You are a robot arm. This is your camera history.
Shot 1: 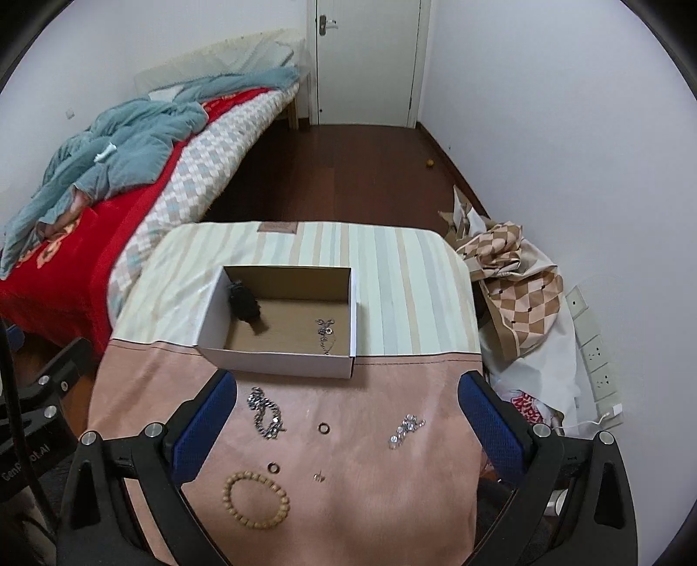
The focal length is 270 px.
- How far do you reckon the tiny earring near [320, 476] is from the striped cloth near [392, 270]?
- ~314 millimetres
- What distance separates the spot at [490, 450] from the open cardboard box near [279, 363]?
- I get 246 millimetres.
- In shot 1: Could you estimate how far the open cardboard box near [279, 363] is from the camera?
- Around 284 millimetres.
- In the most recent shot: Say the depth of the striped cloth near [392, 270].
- I'd say 423 millimetres.
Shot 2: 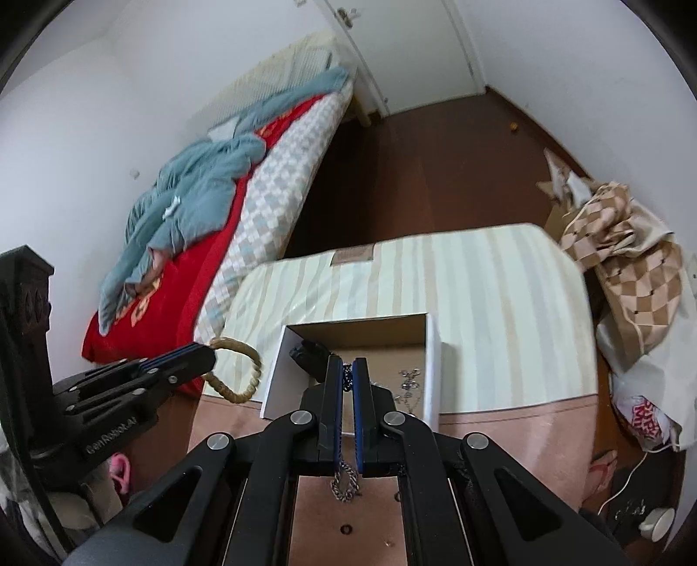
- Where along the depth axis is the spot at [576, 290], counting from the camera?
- Depth: 237 millimetres.
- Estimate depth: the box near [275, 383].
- Around 293 millimetres.
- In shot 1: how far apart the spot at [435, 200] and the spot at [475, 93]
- Approximately 684 millimetres.
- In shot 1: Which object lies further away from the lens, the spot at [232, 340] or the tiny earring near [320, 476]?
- The spot at [232, 340].
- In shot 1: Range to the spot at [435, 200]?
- About 1334 millimetres.
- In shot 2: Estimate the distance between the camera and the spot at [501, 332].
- Roughly 268 millimetres from the viewpoint.
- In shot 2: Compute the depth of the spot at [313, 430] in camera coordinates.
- It's 76 millimetres away.
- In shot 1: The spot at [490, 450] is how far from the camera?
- That's 72 millimetres.
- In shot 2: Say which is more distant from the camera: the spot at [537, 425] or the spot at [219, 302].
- It's the spot at [219, 302].
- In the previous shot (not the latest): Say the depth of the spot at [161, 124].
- 595 millimetres from the camera.
